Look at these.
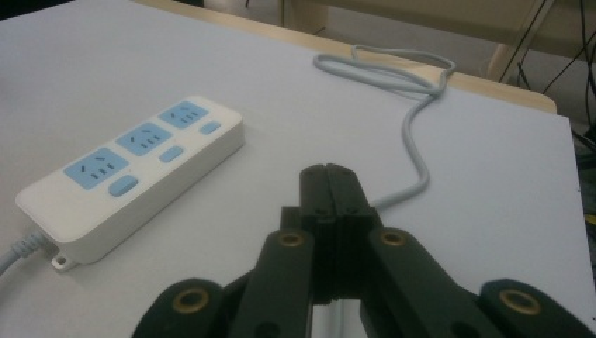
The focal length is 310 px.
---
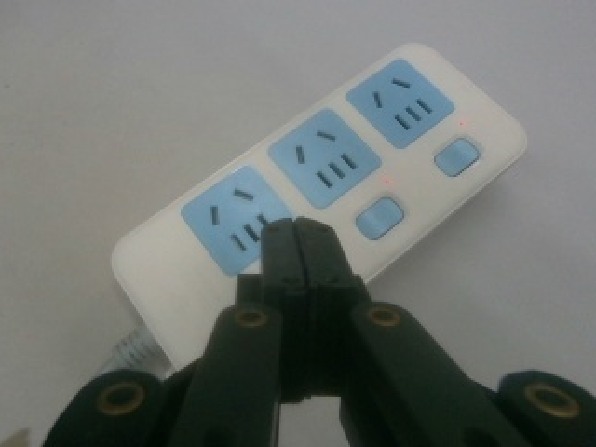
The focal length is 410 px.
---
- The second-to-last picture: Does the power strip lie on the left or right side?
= left
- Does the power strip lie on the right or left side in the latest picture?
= right
